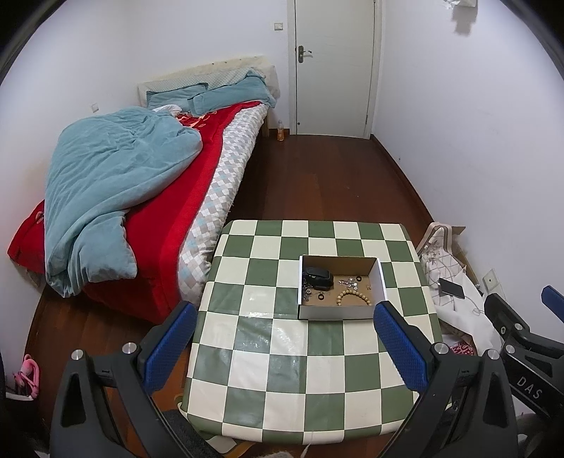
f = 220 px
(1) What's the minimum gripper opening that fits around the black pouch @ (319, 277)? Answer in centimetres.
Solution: 6.5 centimetres.
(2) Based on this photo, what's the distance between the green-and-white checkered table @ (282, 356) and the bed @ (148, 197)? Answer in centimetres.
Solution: 63.1 centimetres.
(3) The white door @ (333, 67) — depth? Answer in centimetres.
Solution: 159.3 centimetres.
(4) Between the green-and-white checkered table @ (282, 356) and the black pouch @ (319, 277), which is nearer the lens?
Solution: The green-and-white checkered table.
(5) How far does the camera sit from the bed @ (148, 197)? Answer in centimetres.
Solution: 61.5 centimetres.
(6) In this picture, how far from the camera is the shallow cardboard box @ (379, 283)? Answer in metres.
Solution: 0.419 metres.
